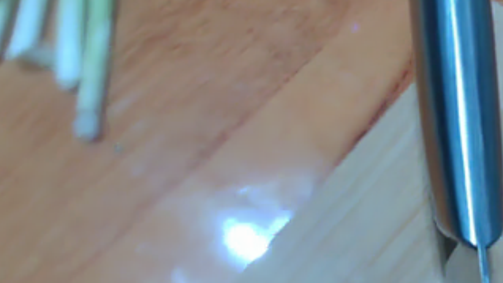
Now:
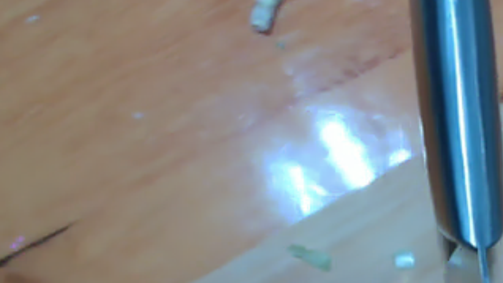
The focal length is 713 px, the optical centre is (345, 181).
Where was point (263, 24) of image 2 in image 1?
[91, 132]
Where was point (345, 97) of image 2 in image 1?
[205, 180]
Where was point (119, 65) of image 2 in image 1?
out of view
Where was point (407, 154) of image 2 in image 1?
[287, 217]
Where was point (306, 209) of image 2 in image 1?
out of view
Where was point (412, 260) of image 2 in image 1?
out of view
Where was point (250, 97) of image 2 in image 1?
[102, 211]
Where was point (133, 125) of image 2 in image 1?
out of view
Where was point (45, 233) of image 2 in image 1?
out of view
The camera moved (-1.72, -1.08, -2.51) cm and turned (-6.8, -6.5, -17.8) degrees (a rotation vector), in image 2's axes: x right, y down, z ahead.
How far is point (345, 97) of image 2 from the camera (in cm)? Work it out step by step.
In image 1: (205, 180)
Lens distortion: small
Corrected for the turn = (205, 180) rotated by (6.8, 6.5, 17.8) degrees = (305, 67)
Shift in x = 305 - 345 = -40 px
Pixels from centre = 305 - 345 = -40 px
Depth = (focal length * move right - pixels from centre * move ahead) / shift = (713 * (-1.72) - (-40) * (-2.51)) / (-40) = (-1226.36 - 100.4) / (-40) = -1326.76 / (-40) = 33.2 cm
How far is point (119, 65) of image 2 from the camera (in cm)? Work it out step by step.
In image 1: out of view, so can't triangulate
Estimated depth: about 34.4 cm
